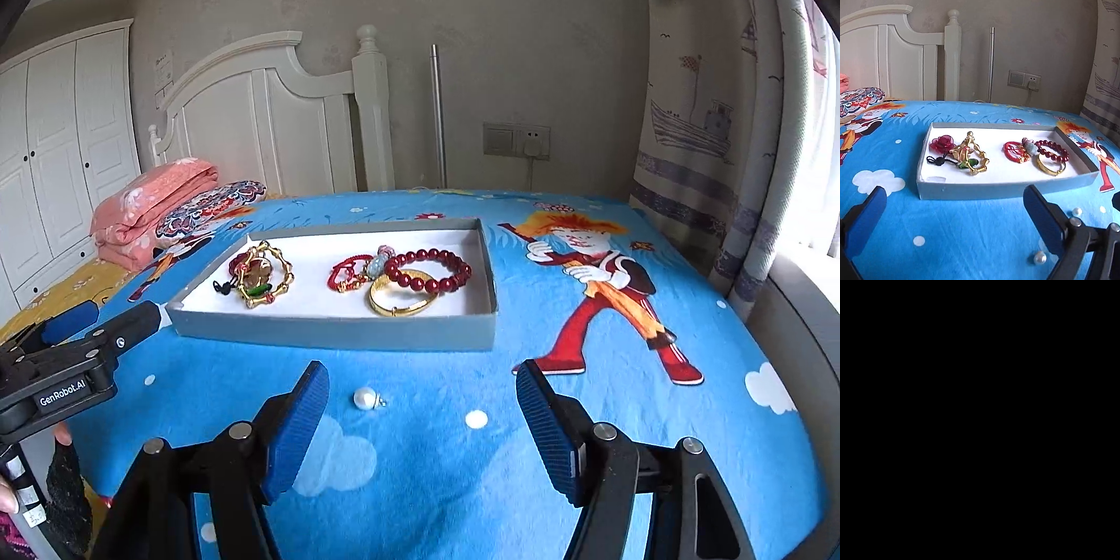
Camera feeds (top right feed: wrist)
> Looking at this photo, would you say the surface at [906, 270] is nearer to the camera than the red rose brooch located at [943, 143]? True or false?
true
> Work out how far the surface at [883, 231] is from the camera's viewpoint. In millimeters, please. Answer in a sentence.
Relative to the camera, the surface at [883, 231] sits at a depth of 142 mm.
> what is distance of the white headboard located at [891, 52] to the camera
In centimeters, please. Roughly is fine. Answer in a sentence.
From where the picture was taken, the white headboard located at [891, 52] is about 78 cm away.
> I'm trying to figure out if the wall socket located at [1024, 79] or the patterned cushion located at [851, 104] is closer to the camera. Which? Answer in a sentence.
Between the wall socket located at [1024, 79] and the patterned cushion located at [851, 104], the one that comes first in depth is the patterned cushion.
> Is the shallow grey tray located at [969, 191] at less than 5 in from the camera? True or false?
false
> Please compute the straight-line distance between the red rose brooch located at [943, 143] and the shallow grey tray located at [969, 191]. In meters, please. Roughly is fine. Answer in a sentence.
The distance separating the red rose brooch located at [943, 143] and the shallow grey tray located at [969, 191] is roughly 0.11 m.
